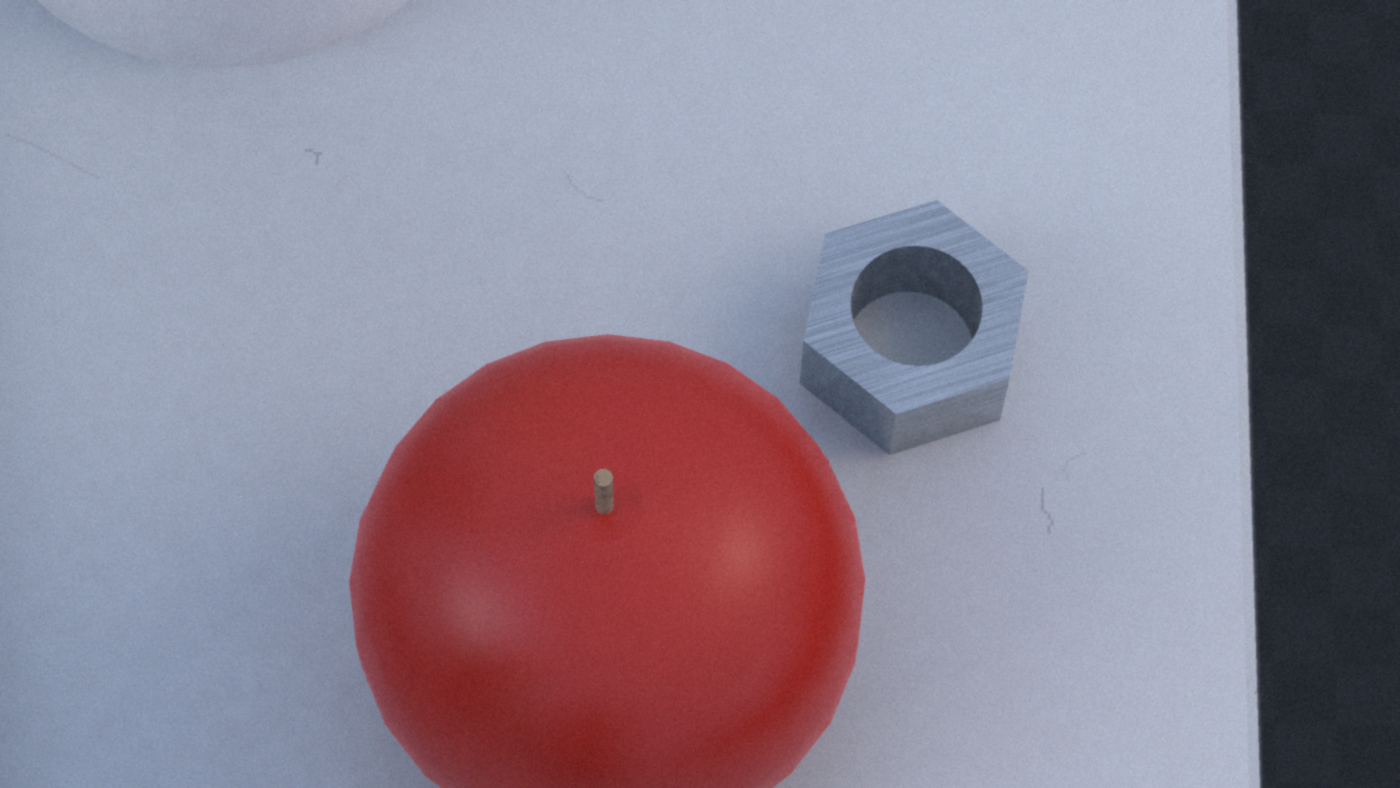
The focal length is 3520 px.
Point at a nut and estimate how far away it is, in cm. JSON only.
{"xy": [936, 270], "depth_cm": 55.3}
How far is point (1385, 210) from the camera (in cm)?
124.2
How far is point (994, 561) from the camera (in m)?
0.544
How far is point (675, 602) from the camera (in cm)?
47.2
